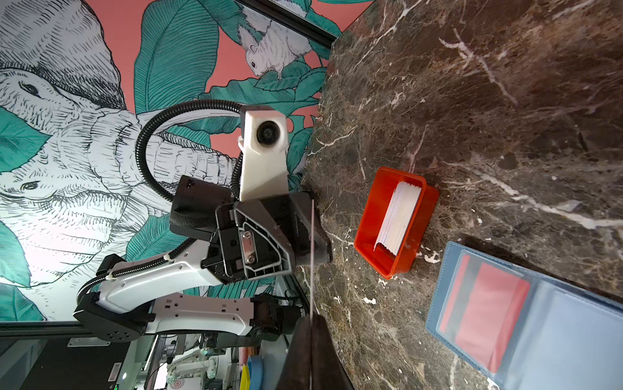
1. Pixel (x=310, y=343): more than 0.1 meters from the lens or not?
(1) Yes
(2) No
(2) No
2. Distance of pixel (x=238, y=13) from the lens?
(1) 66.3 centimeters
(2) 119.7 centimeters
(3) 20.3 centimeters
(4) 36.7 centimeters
(1) 66.3 centimeters
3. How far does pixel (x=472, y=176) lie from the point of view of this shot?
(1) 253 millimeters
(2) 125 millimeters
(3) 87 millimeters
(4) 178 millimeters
(1) 253 millimeters
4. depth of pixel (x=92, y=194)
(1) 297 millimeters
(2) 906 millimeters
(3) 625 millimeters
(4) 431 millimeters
(3) 625 millimeters
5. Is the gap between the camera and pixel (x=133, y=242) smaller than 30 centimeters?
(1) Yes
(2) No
(2) No
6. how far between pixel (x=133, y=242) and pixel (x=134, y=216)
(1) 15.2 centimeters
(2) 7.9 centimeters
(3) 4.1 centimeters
(2) 7.9 centimeters
